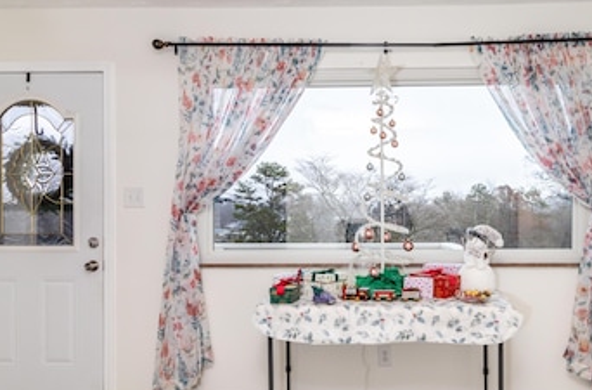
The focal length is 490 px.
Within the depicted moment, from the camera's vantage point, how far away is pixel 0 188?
3372 millimetres

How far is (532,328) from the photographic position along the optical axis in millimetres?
2808

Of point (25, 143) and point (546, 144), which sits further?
point (25, 143)

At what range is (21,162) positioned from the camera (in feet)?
11.0

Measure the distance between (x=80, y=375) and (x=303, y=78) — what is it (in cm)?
233

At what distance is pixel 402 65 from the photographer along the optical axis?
120 inches

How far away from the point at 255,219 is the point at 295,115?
0.71 m

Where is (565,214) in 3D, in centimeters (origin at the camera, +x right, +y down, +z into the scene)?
(170, 12, 291)

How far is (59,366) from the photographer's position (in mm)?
3218

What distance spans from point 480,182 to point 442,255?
0.53m

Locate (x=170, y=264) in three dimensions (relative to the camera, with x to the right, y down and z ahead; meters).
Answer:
(-0.75, 0.44, 3.08)

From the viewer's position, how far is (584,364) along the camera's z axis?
2673 millimetres

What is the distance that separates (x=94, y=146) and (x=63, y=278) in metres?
0.85

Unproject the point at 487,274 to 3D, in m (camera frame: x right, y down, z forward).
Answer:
(1.03, 0.43, 2.49)

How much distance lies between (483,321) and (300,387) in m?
1.28

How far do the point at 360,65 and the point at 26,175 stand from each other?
223cm

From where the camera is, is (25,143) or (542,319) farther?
(25,143)

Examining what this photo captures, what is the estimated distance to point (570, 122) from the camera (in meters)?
2.81

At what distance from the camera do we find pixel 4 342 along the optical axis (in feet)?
10.8

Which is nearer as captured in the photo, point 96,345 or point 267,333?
point 267,333

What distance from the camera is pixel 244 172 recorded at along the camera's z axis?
3114mm
